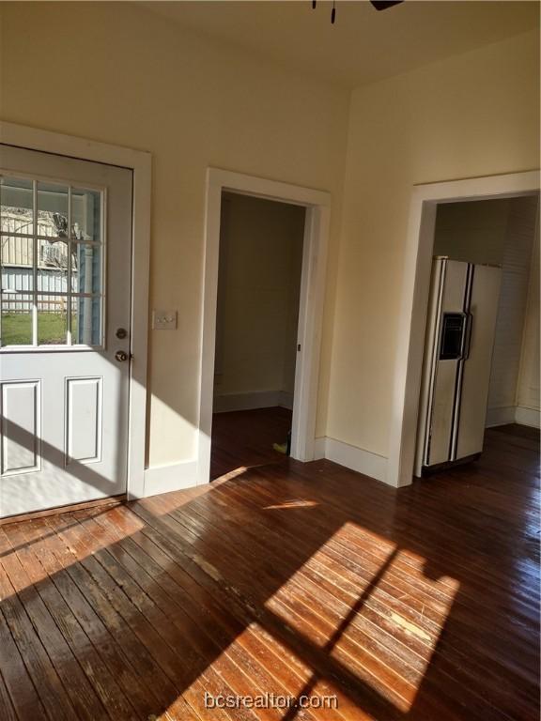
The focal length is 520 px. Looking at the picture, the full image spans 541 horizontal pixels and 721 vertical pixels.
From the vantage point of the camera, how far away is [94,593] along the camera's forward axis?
237cm

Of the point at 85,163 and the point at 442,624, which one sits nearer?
the point at 442,624

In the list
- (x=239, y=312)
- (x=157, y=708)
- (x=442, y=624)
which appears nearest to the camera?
(x=157, y=708)

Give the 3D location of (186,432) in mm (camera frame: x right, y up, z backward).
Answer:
(-589, -503, -3615)

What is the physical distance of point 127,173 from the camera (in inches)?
123

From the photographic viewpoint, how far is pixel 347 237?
4.26 metres

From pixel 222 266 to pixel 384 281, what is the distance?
2.27 metres

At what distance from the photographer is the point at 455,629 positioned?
2.30 meters

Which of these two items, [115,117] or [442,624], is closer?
[442,624]

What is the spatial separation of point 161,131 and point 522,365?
5.19 metres

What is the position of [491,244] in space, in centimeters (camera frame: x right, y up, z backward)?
(244, 128, -570)

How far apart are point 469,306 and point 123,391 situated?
278 centimetres

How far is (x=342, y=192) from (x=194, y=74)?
1489 millimetres

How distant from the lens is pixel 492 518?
350 cm

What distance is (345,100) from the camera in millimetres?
4121

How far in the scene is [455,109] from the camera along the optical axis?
11.3ft

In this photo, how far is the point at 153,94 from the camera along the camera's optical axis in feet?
10.4

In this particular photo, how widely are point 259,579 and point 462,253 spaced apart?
4673 mm

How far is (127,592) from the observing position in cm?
239

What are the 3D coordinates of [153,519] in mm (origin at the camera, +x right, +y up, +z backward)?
(-714, -972, -3152)

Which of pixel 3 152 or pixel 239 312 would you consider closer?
pixel 3 152

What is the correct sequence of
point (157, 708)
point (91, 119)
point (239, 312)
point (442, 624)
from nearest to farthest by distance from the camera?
point (157, 708)
point (442, 624)
point (91, 119)
point (239, 312)

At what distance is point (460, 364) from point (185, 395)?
7.44 feet
